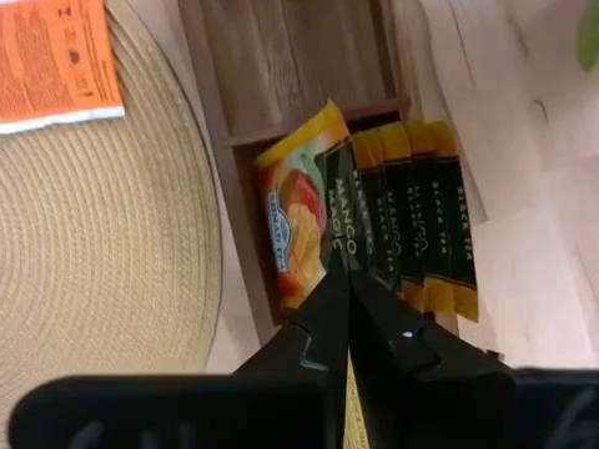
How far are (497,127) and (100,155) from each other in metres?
0.20

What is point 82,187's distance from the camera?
214 mm

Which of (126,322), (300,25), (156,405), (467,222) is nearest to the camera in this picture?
(156,405)

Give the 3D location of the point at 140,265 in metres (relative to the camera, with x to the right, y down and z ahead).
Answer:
(-0.084, 0.021, 0.218)

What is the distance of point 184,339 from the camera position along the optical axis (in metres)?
0.22

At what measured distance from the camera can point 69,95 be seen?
7.87 inches

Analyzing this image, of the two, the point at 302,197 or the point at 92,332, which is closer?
the point at 302,197

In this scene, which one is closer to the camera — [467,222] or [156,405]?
[156,405]

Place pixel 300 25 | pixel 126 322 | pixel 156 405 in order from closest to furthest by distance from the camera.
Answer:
pixel 156 405
pixel 300 25
pixel 126 322

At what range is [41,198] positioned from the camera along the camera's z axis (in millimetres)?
218

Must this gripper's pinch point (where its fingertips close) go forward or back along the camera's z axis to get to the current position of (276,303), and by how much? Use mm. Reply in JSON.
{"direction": "forward", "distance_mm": 55}

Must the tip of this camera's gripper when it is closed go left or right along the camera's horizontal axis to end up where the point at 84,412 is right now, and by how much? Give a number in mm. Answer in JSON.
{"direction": "left", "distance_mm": 33}

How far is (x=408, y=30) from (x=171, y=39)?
0.11m

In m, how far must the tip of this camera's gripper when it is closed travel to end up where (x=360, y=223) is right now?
0.02

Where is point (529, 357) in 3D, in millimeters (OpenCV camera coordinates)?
(117, 68, 200)

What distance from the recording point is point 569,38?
6.82 inches

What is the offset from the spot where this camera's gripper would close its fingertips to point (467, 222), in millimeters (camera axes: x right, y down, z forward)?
(38, -18, 15)

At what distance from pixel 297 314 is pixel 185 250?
0.15 meters

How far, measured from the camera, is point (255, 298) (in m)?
0.16

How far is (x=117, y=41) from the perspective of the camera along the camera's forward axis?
0.20 meters

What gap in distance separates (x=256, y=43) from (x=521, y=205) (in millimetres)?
146

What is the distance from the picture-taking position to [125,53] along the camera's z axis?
19.9cm

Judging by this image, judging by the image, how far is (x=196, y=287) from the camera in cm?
21.6

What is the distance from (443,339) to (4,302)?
0.25 meters

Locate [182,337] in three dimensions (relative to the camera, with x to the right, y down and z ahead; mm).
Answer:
(-63, 61, 222)

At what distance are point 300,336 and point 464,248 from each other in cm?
7.9

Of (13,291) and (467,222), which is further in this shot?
(13,291)
